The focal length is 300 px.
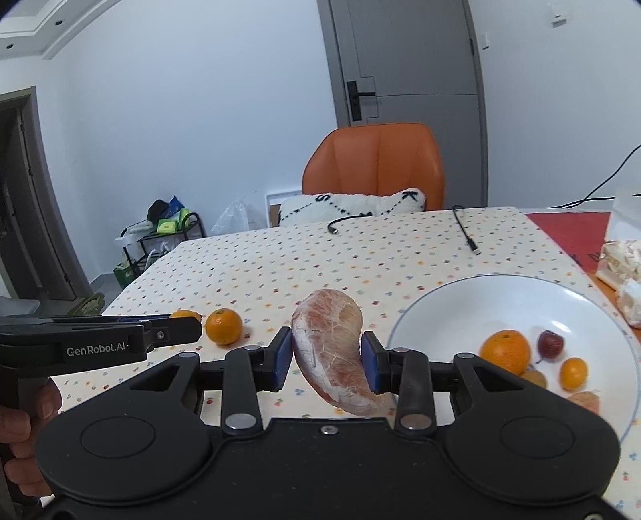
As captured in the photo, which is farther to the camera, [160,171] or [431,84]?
[160,171]

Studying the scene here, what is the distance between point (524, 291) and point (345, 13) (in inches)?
69.06

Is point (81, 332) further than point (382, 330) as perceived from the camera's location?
No

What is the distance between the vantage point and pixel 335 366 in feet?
0.371

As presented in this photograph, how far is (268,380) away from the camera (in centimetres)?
9.1

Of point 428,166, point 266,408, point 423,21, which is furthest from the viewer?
point 423,21

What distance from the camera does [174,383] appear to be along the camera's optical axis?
2.70 inches

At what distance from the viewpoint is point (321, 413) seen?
0.207 meters

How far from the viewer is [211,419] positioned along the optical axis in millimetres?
208

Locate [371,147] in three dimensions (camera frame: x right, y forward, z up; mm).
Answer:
(138, 935, 384)

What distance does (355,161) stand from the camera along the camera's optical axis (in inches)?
37.74

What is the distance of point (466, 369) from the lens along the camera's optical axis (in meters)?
0.080

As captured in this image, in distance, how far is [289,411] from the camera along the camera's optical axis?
0.212 metres

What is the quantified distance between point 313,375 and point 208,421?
0.517 ft

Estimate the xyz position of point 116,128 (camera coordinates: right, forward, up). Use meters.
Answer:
(-1.565, 1.614, 0.996)

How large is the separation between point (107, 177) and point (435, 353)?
8.292ft

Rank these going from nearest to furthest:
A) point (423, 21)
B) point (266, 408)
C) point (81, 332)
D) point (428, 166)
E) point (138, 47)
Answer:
point (81, 332)
point (266, 408)
point (428, 166)
point (423, 21)
point (138, 47)

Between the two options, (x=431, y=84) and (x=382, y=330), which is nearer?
(x=382, y=330)

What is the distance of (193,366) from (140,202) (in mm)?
2325

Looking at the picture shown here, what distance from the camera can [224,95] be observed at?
1.527 meters

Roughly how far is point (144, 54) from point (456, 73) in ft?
6.662

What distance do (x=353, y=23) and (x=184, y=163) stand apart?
137.5 centimetres

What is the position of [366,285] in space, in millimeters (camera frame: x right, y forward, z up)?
(44, 355, -26)
